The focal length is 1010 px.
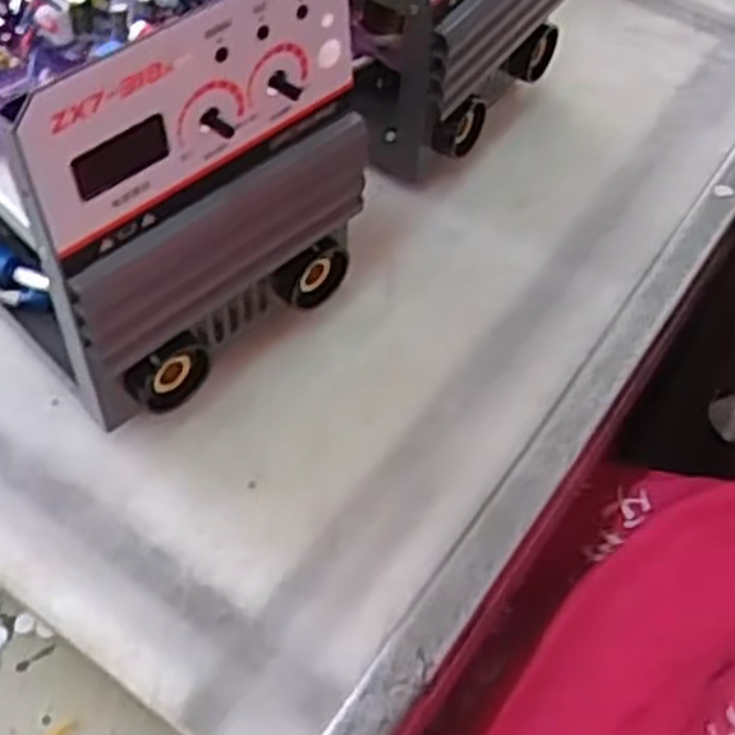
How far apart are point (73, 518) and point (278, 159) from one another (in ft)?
0.585

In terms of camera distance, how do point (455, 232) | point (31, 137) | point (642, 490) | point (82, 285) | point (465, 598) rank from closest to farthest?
point (31, 137)
point (82, 285)
point (465, 598)
point (455, 232)
point (642, 490)

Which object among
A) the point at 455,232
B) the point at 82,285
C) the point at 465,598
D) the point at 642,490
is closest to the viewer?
the point at 82,285

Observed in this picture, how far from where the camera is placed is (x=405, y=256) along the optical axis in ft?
1.776

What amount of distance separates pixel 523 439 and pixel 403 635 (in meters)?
0.113

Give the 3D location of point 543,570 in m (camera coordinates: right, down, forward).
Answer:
(0.108, 0.123, 0.634)

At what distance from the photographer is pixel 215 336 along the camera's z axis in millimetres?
487

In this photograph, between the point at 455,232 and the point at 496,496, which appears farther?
the point at 455,232

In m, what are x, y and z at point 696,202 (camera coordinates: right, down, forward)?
(0.191, -0.096, 0.579)

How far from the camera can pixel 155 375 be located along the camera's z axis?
0.448 m

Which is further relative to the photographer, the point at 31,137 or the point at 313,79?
the point at 313,79

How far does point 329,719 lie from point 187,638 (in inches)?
2.55

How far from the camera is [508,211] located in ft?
1.881

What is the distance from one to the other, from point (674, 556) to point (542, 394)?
16.1cm

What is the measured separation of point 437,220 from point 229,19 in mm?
228

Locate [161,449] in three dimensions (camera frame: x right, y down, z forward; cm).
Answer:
(-9.4, 3.6, 46.9)

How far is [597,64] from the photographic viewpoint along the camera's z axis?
647 millimetres

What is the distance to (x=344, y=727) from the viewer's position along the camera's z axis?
0.400 meters

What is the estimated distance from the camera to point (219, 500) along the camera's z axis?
1.498 ft

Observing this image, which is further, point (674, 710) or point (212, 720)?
point (674, 710)

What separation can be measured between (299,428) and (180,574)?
8.5cm

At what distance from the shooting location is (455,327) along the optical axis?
516 millimetres

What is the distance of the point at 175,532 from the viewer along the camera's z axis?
17.57 inches
